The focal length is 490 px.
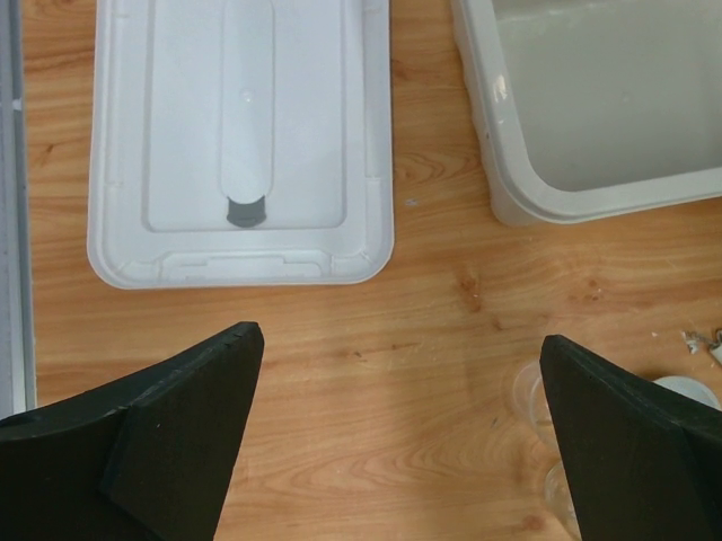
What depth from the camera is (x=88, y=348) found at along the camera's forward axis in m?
0.37

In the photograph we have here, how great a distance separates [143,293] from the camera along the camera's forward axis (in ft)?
1.22

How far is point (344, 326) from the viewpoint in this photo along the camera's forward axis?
358mm

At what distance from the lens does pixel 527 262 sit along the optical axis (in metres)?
0.35

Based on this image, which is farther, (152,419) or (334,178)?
(334,178)

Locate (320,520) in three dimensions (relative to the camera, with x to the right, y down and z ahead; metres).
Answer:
(-0.028, 0.176, 0.343)

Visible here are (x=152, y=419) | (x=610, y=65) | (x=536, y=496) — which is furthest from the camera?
(x=610, y=65)

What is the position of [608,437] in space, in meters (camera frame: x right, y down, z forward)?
(0.050, 0.034, 0.094)

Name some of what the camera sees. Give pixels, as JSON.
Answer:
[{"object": "beakers", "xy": [529, 389]}]

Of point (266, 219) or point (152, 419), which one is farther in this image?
point (266, 219)

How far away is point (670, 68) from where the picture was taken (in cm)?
35.7

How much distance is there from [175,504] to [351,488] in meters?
0.27

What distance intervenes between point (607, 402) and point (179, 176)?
1.151ft

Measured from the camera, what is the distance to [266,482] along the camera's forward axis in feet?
1.15

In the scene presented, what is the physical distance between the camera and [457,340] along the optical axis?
0.35 m

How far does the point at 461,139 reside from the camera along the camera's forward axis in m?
0.37

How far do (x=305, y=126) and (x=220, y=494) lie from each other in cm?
30.1
